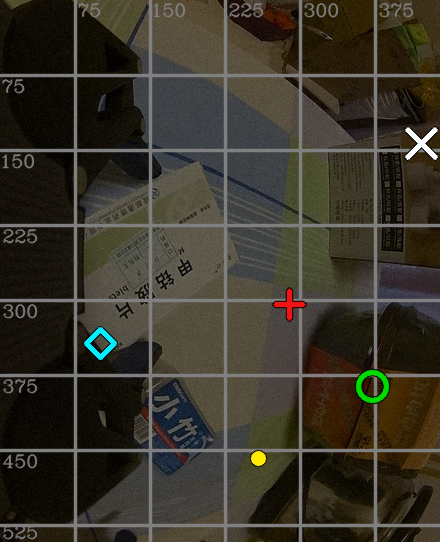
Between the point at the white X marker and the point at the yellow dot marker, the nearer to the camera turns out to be the point at the white X marker.
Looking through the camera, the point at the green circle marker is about 205 mm away.
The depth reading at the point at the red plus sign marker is 259 mm.
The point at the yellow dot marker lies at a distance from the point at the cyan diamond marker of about 250 mm.
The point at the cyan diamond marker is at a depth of 130 mm.
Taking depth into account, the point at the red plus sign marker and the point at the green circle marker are 116 mm apart.
